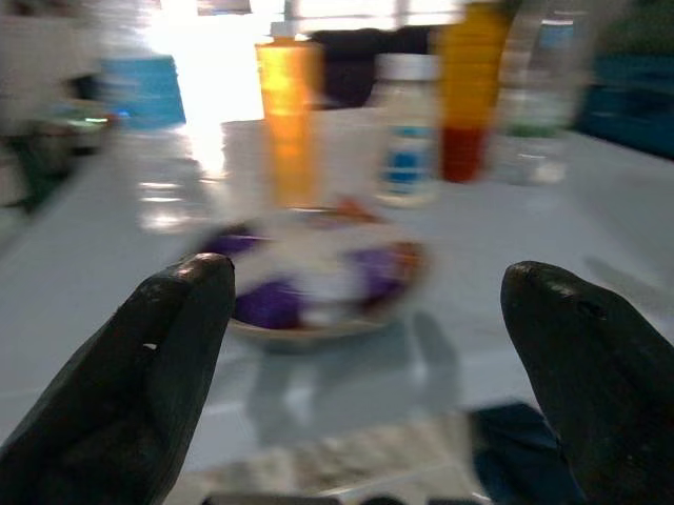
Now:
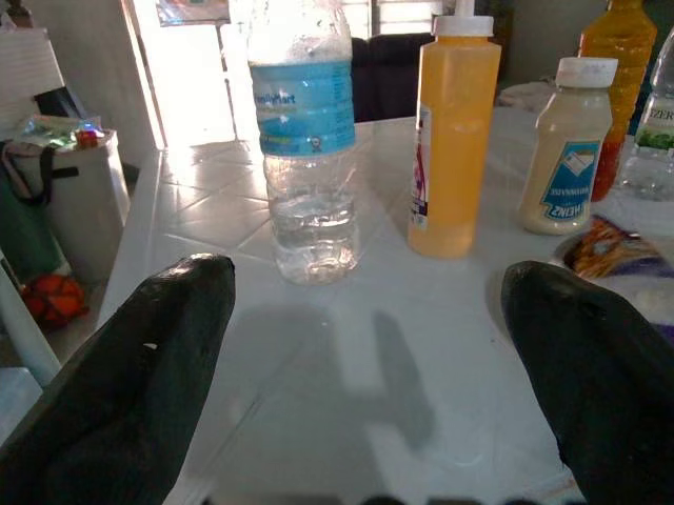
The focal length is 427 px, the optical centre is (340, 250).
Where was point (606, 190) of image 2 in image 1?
[470, 174]
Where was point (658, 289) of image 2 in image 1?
[378, 237]
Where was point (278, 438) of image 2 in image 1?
[74, 323]
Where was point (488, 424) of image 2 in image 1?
hidden
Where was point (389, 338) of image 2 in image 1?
hidden
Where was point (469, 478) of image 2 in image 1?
hidden
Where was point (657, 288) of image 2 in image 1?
[378, 237]
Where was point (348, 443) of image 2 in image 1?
hidden
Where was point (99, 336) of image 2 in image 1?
on the gripper
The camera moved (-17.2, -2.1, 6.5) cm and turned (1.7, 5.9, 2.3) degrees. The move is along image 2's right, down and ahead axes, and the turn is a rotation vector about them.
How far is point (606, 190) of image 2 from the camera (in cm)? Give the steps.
Match in image 1: (470, 174)
Lens distortion: small
Corrected for the turn = (470, 174) rotated by (-1.7, -5.9, -2.3) degrees = (420, 185)
Disparity in x = 420 - 606 = -186 px
Pixels from centre = 420 - 340 = 80 px
Depth = (focal length * move right - pixels from centre * move ahead) / disparity = (427 * (-17.2) - 80 * 6.5) / (-186) = (-7344.4 - 520) / (-186) = -7864.4 / (-186) = 42.3 cm
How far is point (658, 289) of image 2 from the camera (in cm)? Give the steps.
Match in image 1: (378, 237)
Lens distortion: small
Corrected for the turn = (378, 237) rotated by (-1.7, -5.9, -2.3) degrees = (334, 249)
Disparity in x = 334 - 658 = -324 px
Pixels from centre = 334 - 340 = -6 px
Depth = (focal length * move right - pixels from centre * move ahead) / disparity = (427 * (-17.2) - (-6) * 6.5) / (-324) = (-7344.4 - (-39)) / (-324) = -7305.4 / (-324) = 22.5 cm
